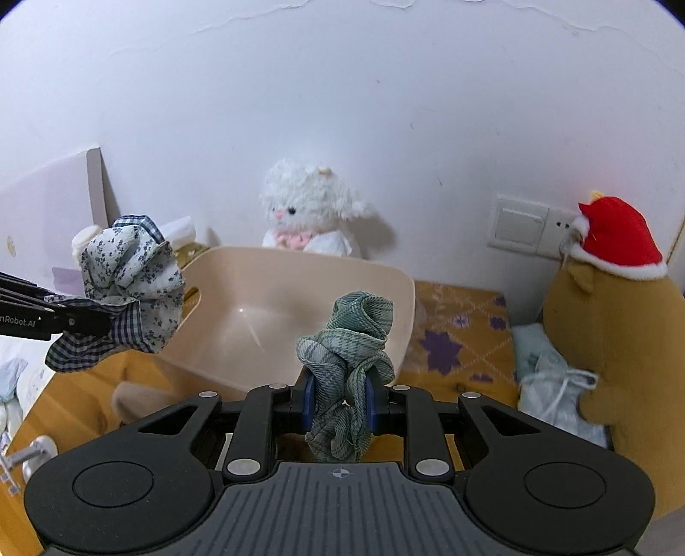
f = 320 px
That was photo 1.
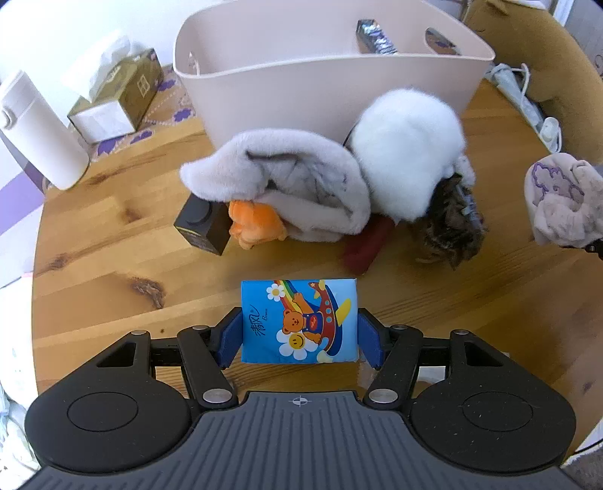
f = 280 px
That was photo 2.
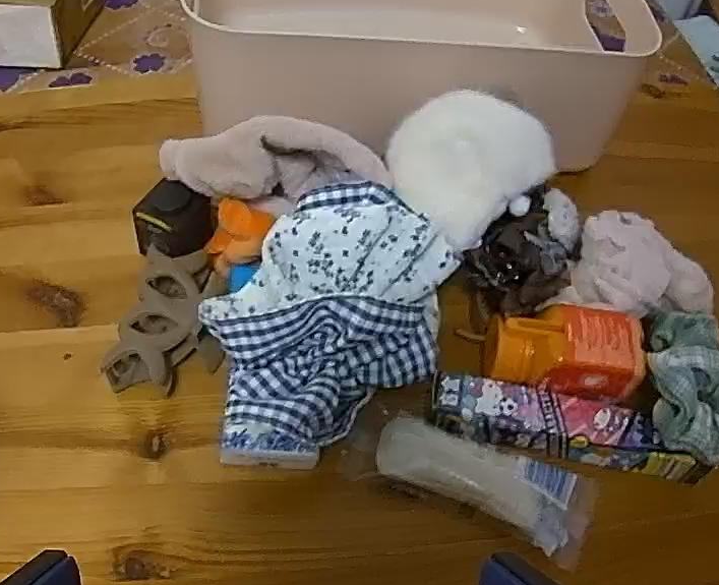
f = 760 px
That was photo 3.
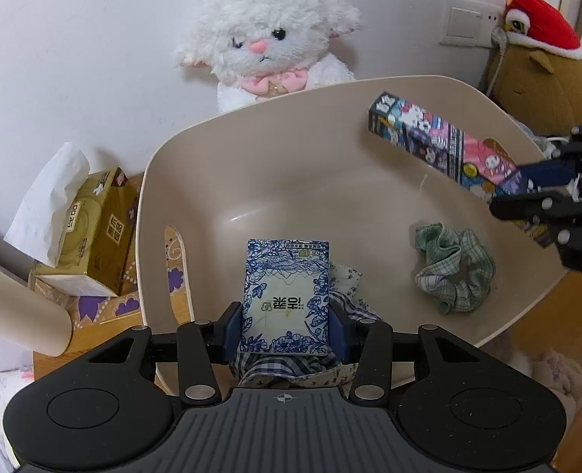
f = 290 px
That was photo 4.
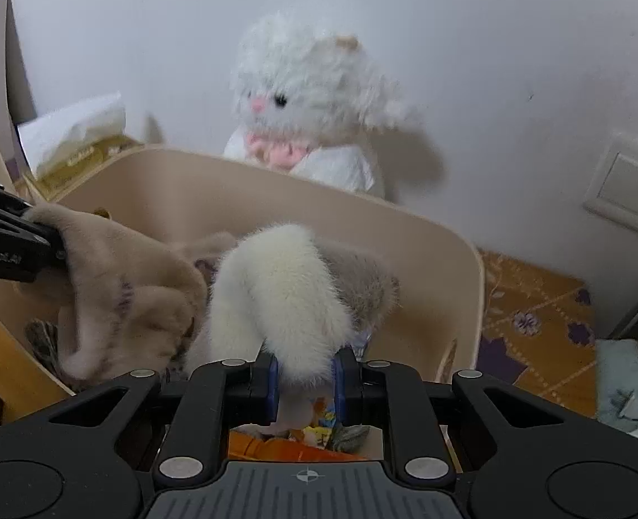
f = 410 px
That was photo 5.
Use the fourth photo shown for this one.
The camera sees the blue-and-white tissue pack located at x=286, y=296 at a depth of 0.129 m.
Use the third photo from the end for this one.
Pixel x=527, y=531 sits 0.285 m from the camera.
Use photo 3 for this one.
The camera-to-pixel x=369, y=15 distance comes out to 0.464 m.
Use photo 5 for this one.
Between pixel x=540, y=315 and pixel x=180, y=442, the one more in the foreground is pixel x=180, y=442.
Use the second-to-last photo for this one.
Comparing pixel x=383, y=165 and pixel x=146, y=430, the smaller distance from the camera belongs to pixel x=146, y=430.
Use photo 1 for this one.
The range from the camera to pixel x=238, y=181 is 0.500 m.
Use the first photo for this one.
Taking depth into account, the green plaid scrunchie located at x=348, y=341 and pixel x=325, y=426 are 0.033 m apart.
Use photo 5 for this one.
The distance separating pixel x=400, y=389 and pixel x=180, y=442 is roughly 0.047 m.
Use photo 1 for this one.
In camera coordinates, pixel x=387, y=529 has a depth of 0.040 m.
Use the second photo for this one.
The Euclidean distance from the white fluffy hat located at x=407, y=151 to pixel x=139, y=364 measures 0.172 m.
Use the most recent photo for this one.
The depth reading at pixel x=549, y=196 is 0.358 m.
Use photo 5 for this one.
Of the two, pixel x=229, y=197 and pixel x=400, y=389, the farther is pixel x=229, y=197.
